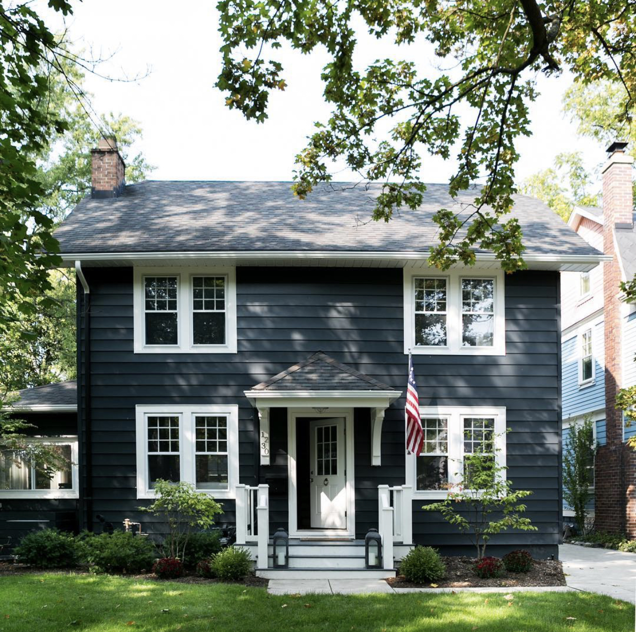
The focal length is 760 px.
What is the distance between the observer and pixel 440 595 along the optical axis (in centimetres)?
941

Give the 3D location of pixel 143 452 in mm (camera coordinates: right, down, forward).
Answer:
(-2942, 2303, 12906)

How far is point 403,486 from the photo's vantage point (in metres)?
12.1

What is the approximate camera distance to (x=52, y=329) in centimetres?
2541

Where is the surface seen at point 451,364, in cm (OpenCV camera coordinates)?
(232, 84, 1332)

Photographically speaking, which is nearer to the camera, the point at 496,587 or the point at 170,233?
the point at 496,587

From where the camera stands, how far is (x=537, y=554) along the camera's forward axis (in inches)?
512

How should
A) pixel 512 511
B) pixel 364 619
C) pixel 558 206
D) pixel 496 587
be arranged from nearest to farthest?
pixel 364 619 < pixel 496 587 < pixel 512 511 < pixel 558 206

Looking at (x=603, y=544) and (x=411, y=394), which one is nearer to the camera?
(x=411, y=394)

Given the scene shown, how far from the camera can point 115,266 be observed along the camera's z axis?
1318cm

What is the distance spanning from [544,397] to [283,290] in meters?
4.91

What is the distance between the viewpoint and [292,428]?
13.0 meters

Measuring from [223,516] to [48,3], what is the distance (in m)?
8.80

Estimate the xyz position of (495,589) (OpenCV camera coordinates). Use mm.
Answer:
(2390, 3687, 10305)

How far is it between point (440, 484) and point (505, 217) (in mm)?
5208

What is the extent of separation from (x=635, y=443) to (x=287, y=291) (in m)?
6.02

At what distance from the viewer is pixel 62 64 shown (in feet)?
24.6

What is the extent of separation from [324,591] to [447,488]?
145 inches

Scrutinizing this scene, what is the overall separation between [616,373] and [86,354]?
12.4 m

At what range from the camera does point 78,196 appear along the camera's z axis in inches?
1110

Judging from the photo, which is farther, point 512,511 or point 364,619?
point 512,511

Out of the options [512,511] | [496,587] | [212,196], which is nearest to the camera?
[496,587]

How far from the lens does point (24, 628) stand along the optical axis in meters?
7.52
